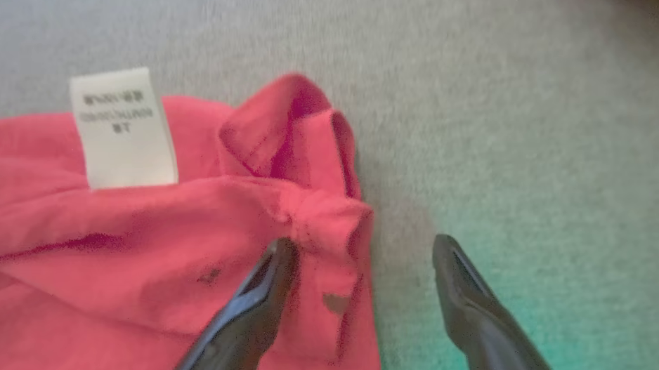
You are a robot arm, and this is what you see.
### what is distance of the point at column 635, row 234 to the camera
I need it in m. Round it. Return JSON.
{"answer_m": 0.09}

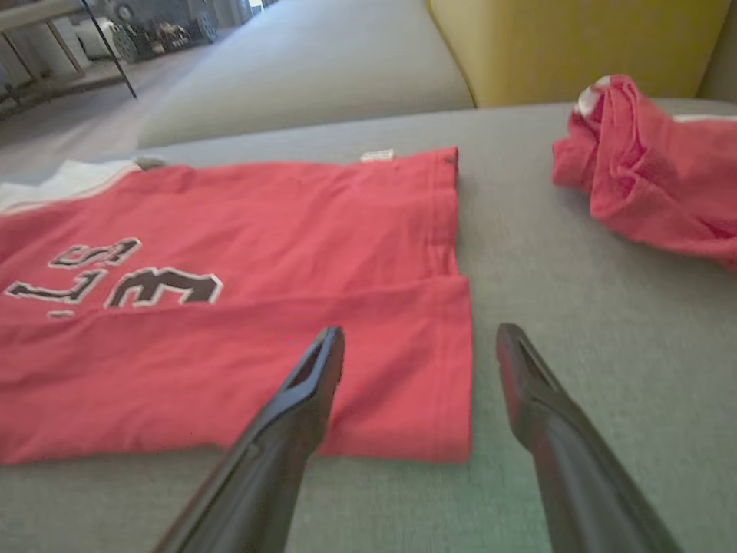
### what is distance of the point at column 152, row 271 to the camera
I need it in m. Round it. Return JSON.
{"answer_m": 0.25}

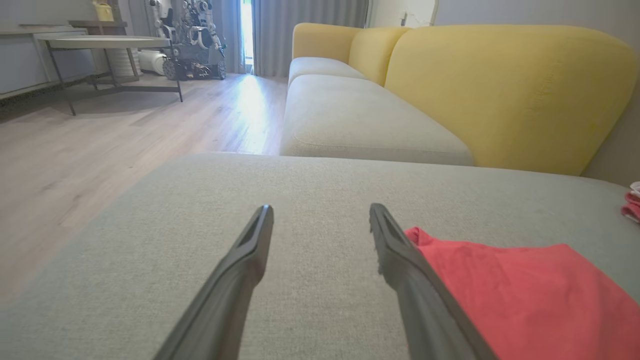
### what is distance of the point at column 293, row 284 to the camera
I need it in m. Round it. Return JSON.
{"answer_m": 0.23}

